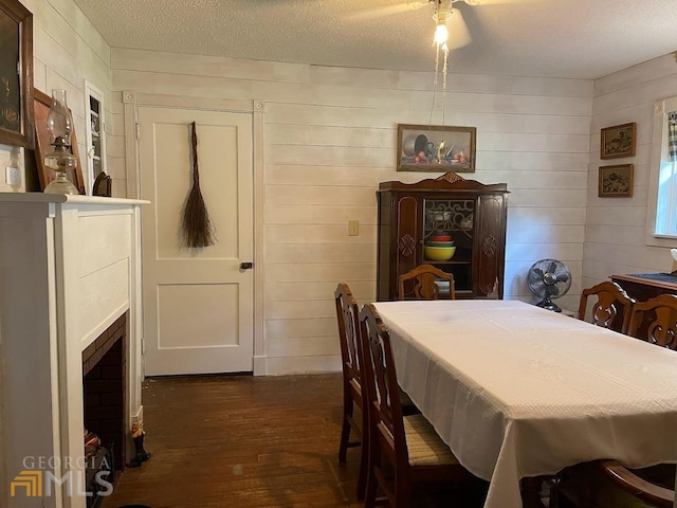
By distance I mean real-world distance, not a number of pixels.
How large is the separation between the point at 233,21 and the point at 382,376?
2.31m

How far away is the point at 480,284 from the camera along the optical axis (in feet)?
12.0

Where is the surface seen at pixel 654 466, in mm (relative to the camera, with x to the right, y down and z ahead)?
(940, 631, 1445)

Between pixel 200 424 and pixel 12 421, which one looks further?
pixel 200 424

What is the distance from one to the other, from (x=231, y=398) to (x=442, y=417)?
206cm

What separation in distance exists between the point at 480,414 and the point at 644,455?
17.8 inches

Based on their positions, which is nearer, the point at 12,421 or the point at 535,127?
the point at 12,421

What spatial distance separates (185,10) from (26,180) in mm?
1375

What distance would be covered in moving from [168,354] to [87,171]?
1.54 meters

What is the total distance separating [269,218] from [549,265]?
227cm

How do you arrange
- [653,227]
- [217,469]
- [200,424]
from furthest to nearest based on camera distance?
[653,227], [200,424], [217,469]

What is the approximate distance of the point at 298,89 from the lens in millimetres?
3711

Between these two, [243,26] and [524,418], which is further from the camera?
[243,26]

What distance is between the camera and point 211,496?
2.24 metres

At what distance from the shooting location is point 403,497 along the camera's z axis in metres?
1.67

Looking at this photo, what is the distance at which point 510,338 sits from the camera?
2.04 meters

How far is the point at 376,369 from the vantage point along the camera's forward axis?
180 cm

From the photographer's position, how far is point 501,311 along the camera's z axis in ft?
8.50

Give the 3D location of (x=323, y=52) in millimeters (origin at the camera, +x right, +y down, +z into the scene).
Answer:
(-109, -1429, 3443)

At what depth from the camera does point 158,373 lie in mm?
3717

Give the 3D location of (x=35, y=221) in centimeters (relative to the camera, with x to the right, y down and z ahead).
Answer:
(-86, -9, 138)

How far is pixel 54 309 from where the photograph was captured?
1.44m

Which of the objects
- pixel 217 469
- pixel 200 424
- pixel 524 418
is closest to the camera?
pixel 524 418
